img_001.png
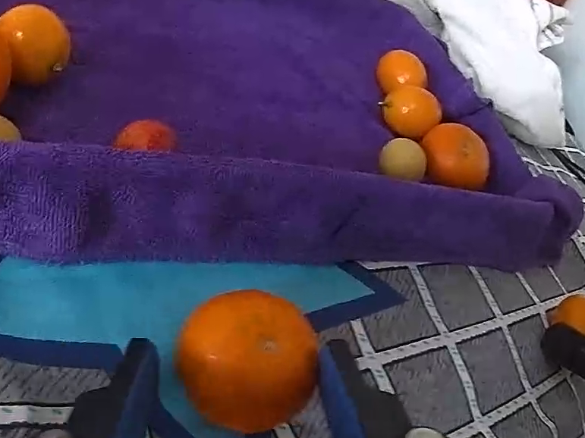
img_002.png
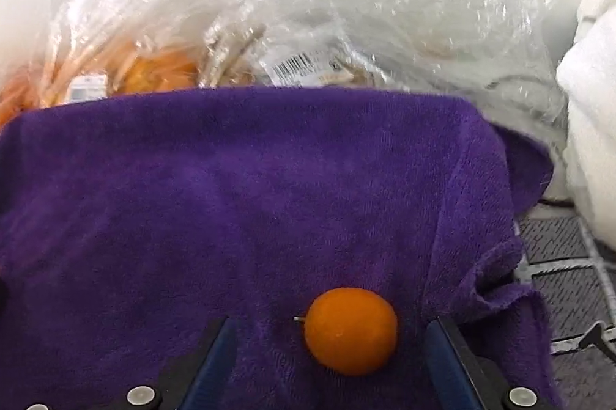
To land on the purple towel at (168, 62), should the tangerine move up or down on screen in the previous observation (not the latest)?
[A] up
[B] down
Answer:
A
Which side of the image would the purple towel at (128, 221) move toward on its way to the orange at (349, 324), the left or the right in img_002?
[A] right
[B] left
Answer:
A
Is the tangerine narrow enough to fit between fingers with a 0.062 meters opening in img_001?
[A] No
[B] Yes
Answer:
B
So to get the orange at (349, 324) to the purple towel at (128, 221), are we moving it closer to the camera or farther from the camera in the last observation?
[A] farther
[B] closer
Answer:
A
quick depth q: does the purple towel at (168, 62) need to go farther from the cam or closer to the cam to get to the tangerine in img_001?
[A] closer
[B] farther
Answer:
A
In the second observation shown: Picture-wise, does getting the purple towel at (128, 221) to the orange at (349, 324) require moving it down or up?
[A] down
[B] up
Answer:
A
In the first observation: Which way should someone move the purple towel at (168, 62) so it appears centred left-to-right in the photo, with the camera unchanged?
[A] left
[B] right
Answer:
B
